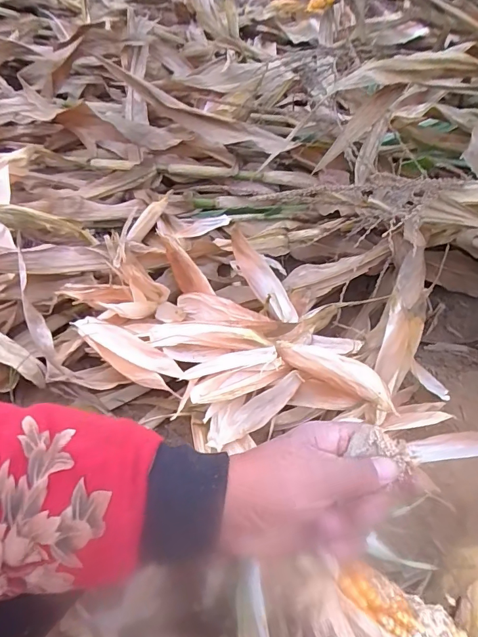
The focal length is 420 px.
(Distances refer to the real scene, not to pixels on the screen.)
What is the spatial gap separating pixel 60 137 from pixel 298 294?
80.7 centimetres

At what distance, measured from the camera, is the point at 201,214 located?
1.020m

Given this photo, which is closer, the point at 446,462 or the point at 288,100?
the point at 446,462

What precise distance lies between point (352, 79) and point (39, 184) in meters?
0.724

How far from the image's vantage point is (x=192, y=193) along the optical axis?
1.032 meters

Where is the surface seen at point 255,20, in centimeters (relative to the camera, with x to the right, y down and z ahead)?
(5.7, -104.2, 148.6)

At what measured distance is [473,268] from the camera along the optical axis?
3.067ft

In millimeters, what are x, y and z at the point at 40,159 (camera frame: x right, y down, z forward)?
(-475, -382, 1027)

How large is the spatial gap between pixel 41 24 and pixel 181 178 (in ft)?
2.828

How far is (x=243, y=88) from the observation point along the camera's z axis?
99.6 cm

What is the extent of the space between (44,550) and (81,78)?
1348mm

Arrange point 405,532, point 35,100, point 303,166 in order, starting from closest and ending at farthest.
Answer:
1. point 405,532
2. point 303,166
3. point 35,100

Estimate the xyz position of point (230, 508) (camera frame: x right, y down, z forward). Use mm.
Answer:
(-5, 110, 243)

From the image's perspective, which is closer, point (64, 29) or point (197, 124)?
point (197, 124)

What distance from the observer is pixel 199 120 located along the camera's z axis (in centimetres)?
103.2

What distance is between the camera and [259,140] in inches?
38.34

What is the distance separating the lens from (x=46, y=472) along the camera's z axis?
0.755 ft

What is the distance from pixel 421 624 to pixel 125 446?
0.752 feet

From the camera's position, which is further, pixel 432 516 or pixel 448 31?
pixel 448 31

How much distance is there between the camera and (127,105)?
1068mm

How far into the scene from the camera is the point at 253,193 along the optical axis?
3.313 feet

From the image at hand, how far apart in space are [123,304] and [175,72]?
0.750 m

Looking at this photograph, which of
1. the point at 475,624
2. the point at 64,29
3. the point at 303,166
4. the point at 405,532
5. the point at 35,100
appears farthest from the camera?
the point at 64,29
